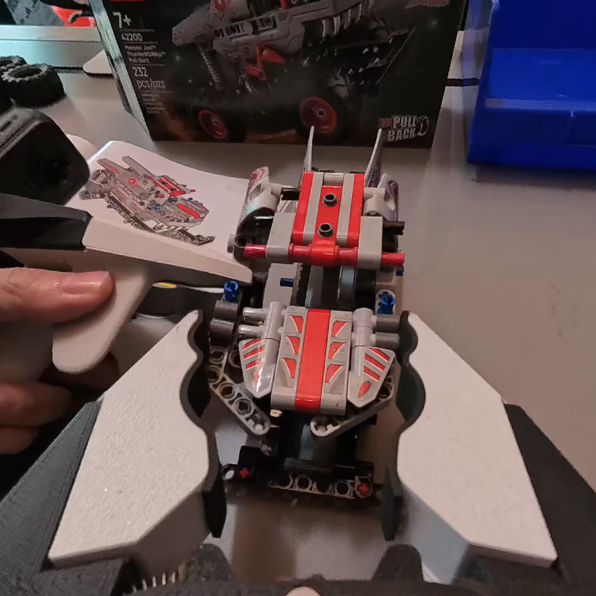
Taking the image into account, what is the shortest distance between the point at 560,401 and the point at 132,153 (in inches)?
14.26

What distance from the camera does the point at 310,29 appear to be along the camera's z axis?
309 mm

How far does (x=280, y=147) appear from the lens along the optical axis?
372mm

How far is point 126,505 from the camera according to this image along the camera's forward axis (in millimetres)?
63

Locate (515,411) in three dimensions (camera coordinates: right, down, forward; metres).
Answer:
(0.049, 0.026, 0.083)

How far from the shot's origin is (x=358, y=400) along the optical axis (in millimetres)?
117

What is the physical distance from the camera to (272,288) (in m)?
0.229

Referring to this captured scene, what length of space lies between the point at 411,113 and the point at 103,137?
0.295 metres

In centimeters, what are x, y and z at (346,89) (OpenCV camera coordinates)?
(4.0, -16.4, 33.3)

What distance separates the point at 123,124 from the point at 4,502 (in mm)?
437

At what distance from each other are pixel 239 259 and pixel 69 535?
0.371ft

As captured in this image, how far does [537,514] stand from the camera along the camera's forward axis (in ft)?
0.199

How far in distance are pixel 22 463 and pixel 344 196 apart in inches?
7.52

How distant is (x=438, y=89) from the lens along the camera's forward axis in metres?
0.322

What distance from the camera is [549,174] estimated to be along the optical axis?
31.8 centimetres

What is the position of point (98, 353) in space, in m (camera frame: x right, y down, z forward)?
(-0.073, 0.021, 0.139)

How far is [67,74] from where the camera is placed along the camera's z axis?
52.6cm
